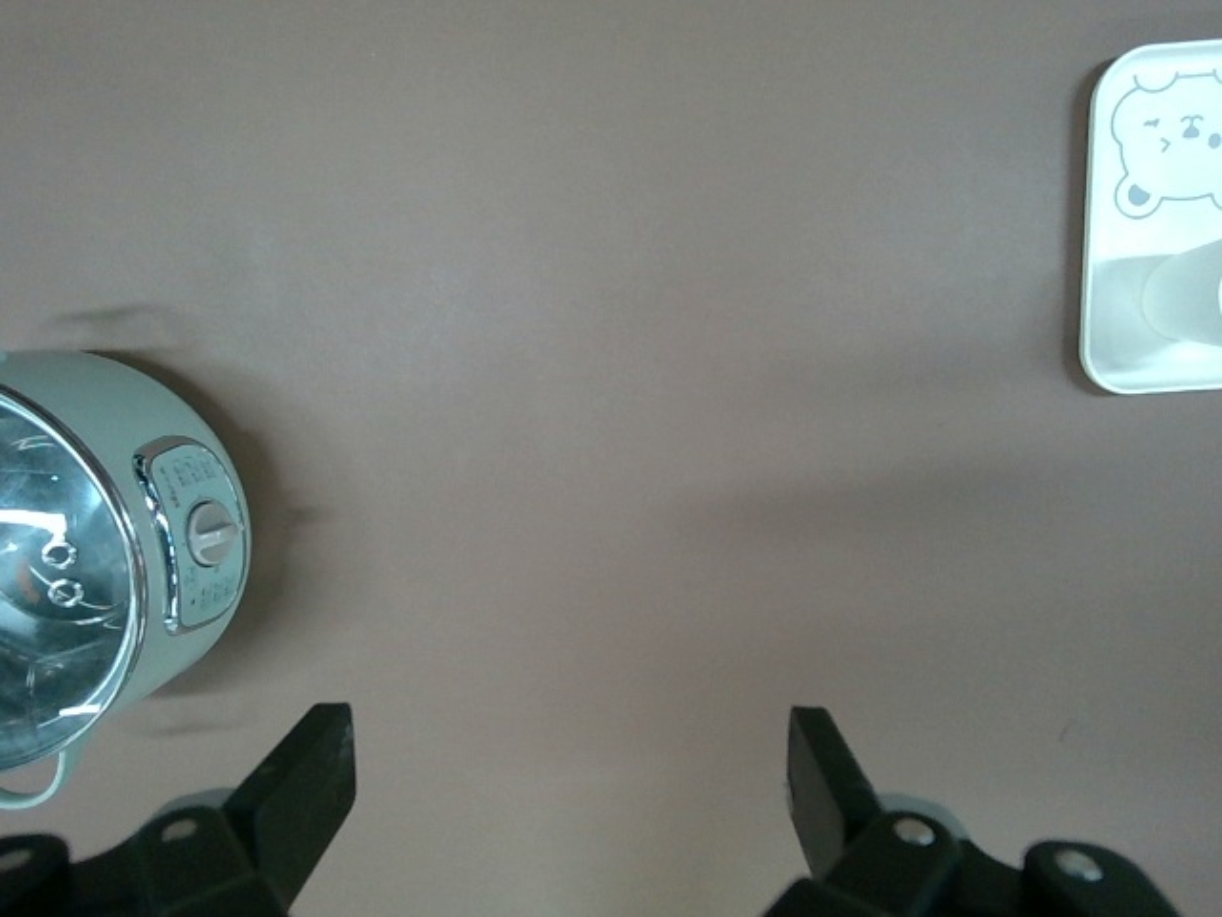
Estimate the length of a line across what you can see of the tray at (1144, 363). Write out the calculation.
Real size ≈ 22.2 cm
Edge pixels: (1150, 46), (1150, 392)
Size in pixels = 392 - 46 = 346 px
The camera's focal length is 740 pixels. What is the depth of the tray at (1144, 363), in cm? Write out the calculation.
Distance = focal length × real size / size in pixels = 740 × 22.2 / 346 = 47.5 cm
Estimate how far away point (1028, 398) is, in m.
0.516
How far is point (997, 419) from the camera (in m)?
0.519
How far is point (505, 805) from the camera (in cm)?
57.9
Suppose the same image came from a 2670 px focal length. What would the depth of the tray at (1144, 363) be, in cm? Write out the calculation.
Distance = focal length × real size / size in pixels = 2670 × 22.2 / 346 = 171.3 cm
